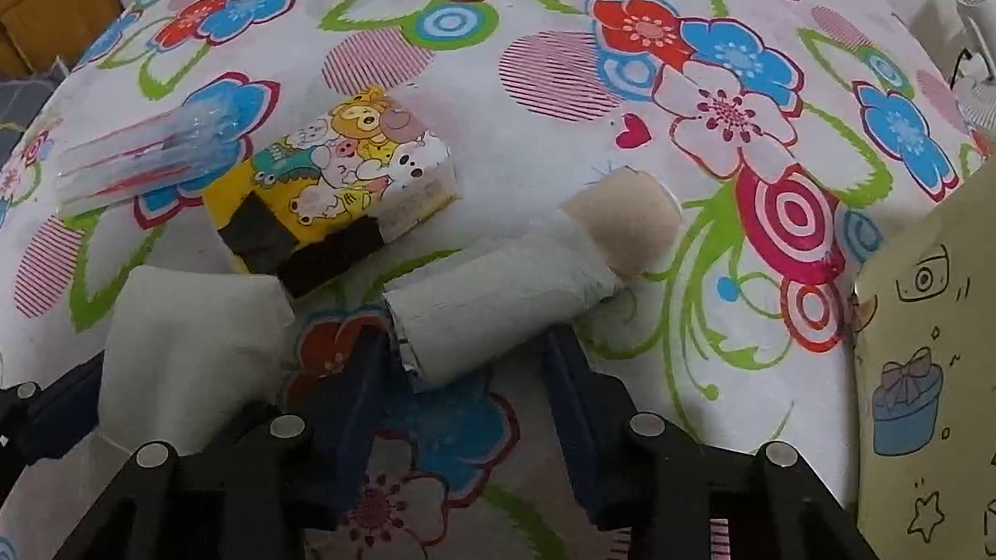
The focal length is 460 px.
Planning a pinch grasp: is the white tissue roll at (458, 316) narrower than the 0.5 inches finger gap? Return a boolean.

False

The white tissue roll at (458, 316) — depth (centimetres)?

Approximately 11.0 centimetres.

